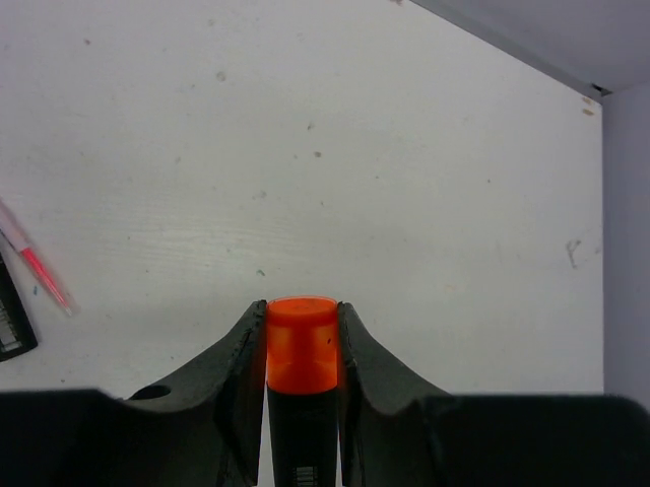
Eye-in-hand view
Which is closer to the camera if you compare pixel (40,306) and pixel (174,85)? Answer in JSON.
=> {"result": "pixel (40,306)"}
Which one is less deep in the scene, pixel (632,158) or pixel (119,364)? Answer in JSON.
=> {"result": "pixel (119,364)"}
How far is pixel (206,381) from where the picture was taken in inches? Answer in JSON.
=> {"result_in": 3.1}
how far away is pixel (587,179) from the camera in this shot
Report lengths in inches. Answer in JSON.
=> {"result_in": 24.7}
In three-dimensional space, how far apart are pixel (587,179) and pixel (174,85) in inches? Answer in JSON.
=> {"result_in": 24.5}
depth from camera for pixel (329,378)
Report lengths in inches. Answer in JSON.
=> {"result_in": 5.6}
